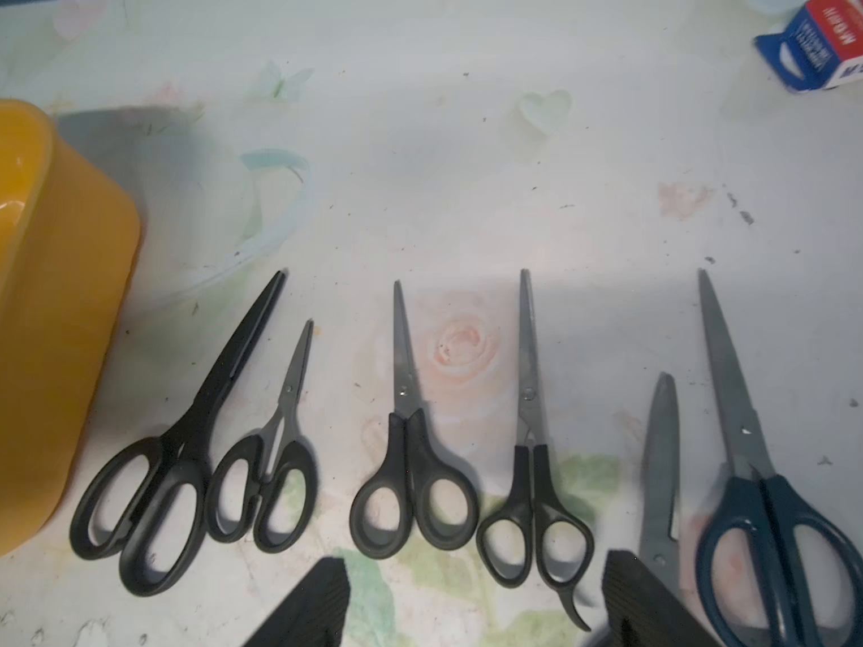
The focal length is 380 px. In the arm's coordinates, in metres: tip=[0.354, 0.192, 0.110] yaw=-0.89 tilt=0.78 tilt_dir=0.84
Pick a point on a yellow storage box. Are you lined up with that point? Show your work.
Yellow storage box: pixel (27, 224)
Spot straight below the gripper: (492, 522)
Gap right in the image ≈ -0.219 m
Gap up in the image ≈ 0.126 m
Image right, in the arm's axes = (cos(yaw), sin(yaw)) = (cos(-0.89), sin(-0.89)) = (0.629, -0.777)
Image up, in the arm's axes = (-sin(yaw), cos(yaw)) = (0.777, 0.629)
Move = gap right × image right + gap up × image up = -0.219 × (0.629, -0.777) + 0.126 × (0.777, 0.629) = (-0.040, 0.249) m
Goal = tip + move = (0.354, 0.192) + (-0.040, 0.249) = (0.314, 0.441) m
Length of the move = √((-0.040)² + 0.249²) = 0.252 m
Lined up (within 0.02 m)? 0.252 ≥ 0.02, so no
